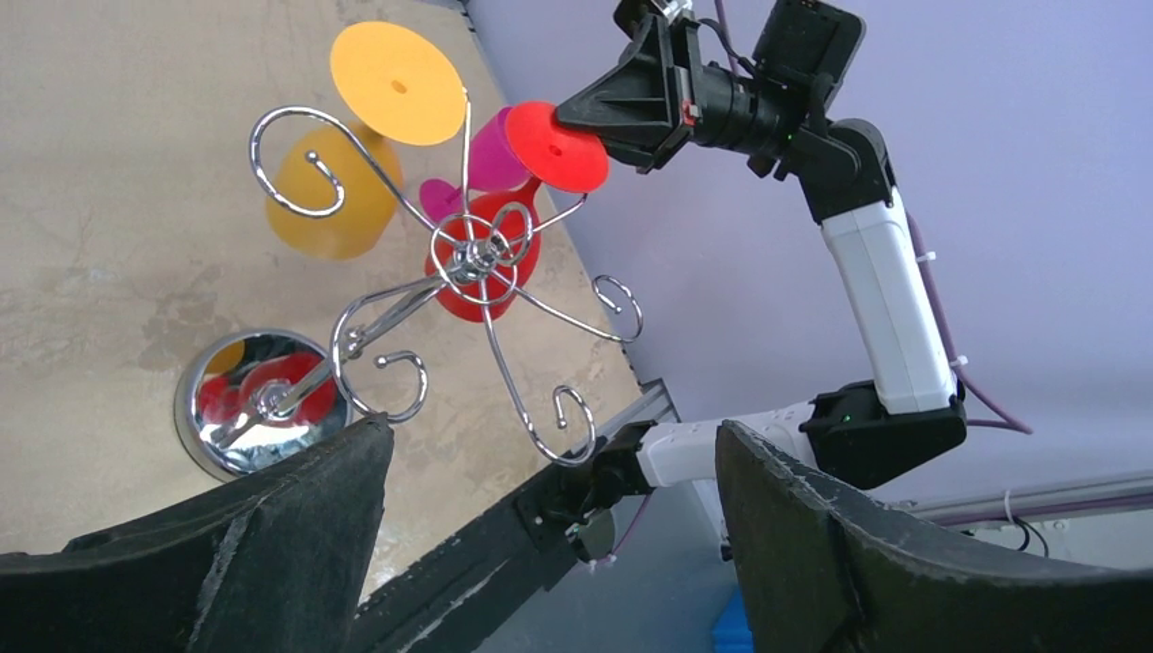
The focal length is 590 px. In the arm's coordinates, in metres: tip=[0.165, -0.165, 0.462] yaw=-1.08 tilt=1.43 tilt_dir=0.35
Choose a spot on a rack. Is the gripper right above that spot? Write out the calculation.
Rack: pixel (476, 259)
Going straight down, the gripper lands at: (138, 585)
Offset right in the image ≈ 0.045 m
Offset up in the image ≈ 0.142 m
Image right, in the arm's axes = (cos(yaw), sin(yaw)) = (cos(-1.08), sin(-1.08)) = (0.471, -0.882)
Image up, in the arm's axes = (-sin(yaw), cos(yaw)) = (0.882, 0.471)
Move = offset right · image right + offset up · image up = 0.045 · (0.471, -0.882) + 0.142 · (0.882, 0.471) = (0.146, 0.027) m
Goal = tip + move = (0.165, -0.165) + (0.146, 0.027) = (0.311, -0.138) m
Distance to move = √(0.146² + 0.027²) = 0.148 m
Lined up (within 0.02 m)? 0.148 ≥ 0.02, so no
